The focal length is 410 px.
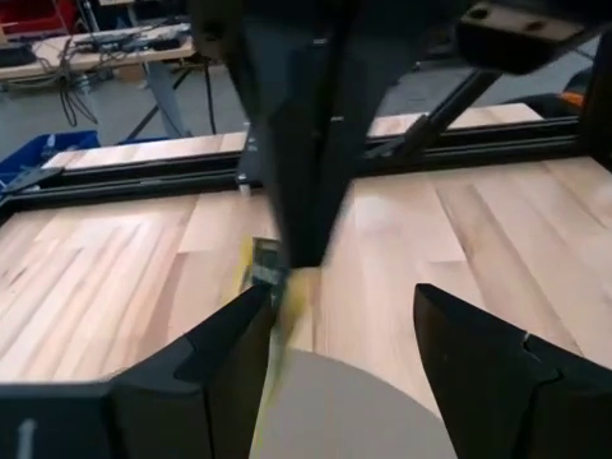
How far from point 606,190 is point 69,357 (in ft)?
1.736

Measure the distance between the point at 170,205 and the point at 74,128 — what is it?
2.942 m

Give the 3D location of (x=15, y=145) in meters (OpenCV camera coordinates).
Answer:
(-1.945, -0.560, 2.748)

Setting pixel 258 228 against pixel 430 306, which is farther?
pixel 258 228

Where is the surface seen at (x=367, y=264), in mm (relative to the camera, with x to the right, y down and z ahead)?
(56, 32, 374)

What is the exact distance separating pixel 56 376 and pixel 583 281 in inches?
16.53

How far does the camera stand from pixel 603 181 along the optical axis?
0.440 metres

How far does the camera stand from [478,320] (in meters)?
0.080

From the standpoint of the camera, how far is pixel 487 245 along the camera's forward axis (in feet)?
1.236

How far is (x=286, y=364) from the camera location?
29.6cm

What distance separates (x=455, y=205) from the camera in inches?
17.06

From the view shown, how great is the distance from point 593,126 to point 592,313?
0.265 meters

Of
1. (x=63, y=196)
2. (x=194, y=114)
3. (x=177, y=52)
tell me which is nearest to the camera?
(x=63, y=196)

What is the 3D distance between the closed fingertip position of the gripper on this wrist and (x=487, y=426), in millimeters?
46

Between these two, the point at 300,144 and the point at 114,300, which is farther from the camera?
the point at 114,300

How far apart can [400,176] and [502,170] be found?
117 mm

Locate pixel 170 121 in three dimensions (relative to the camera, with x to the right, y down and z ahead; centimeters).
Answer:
(-67.6, -53.5, 205.3)

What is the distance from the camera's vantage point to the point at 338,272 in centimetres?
37.1

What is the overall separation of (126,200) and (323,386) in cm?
37.0

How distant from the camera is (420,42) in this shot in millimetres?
101

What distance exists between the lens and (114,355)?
322 mm

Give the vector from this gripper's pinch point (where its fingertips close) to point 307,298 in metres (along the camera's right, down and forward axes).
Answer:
(-0.009, 0.039, 0.239)

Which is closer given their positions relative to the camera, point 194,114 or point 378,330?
point 378,330

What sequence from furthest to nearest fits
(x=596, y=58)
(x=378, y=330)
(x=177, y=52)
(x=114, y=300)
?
1. (x=177, y=52)
2. (x=596, y=58)
3. (x=114, y=300)
4. (x=378, y=330)

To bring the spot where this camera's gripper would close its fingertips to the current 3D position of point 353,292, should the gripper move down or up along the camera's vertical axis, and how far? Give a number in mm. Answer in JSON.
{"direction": "down", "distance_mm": 33}

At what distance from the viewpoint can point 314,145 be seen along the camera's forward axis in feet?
0.328

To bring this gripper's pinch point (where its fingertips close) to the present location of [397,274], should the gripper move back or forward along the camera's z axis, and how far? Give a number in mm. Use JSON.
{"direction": "forward", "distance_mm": 250}
